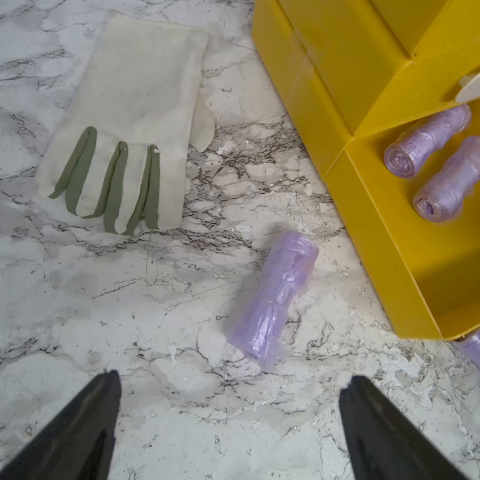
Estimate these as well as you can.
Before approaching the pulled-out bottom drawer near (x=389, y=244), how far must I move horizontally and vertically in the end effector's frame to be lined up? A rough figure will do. Shift 13 cm to the right and 4 cm down.
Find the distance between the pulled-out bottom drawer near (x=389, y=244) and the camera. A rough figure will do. Close to 24 cm.
